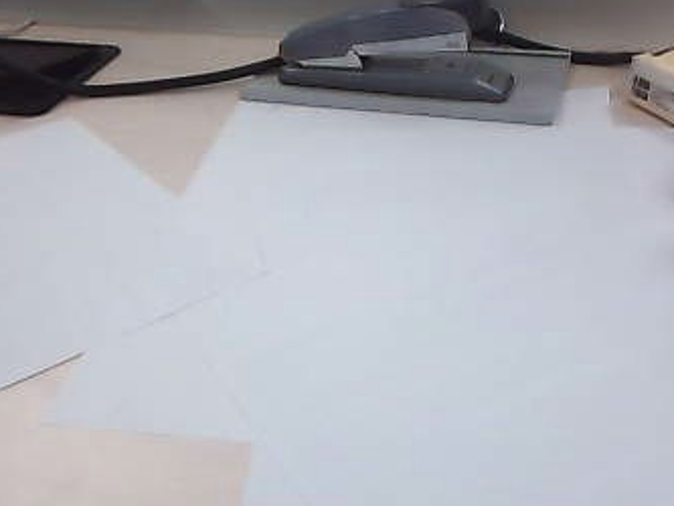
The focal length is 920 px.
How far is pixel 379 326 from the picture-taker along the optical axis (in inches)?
13.96

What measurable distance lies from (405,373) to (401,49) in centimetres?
24.7

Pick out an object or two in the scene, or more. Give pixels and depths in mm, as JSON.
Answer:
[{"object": "grey stapler", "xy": [401, 51], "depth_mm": 522}]

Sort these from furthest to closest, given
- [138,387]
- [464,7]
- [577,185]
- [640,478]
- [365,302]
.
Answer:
[464,7] → [577,185] → [365,302] → [138,387] → [640,478]

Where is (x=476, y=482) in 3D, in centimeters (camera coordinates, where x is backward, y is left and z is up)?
(-28.6, -4.4, -7.2)

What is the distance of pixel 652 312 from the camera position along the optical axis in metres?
0.35

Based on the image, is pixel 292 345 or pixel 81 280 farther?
pixel 81 280

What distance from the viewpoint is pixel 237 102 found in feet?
1.77

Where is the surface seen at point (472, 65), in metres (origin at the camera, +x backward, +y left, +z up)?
(-0.527, -0.077, 0.106)

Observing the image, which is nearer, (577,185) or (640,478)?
(640,478)

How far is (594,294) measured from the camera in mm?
366

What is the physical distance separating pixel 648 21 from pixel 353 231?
264 mm

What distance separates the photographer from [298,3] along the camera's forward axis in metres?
0.61

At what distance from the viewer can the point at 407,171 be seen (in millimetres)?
458

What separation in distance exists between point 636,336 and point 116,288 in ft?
0.68

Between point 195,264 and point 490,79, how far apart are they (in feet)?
0.71

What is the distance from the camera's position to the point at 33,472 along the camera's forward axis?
0.30 m

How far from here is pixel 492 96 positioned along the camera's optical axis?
51.3cm
